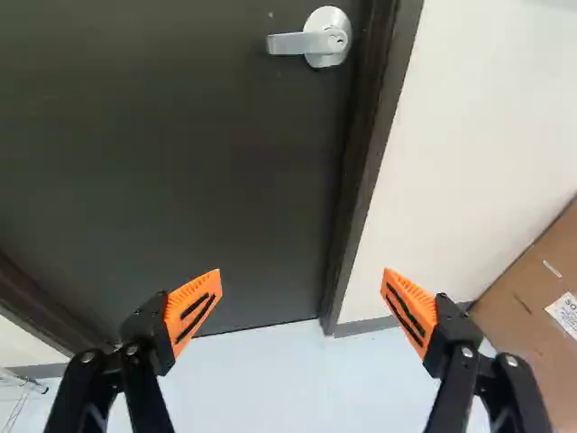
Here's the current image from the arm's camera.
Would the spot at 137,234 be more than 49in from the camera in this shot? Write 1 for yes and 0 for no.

0

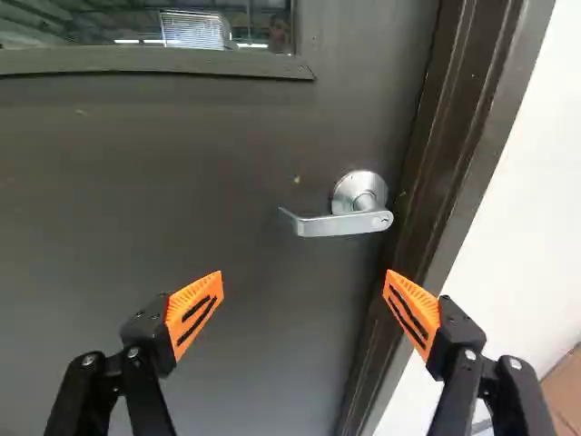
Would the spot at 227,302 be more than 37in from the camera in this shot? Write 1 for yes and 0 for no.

0

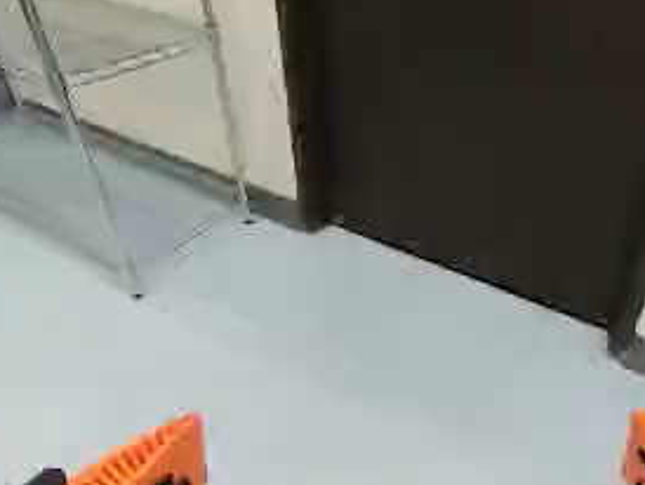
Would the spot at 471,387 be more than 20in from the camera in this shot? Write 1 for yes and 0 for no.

1

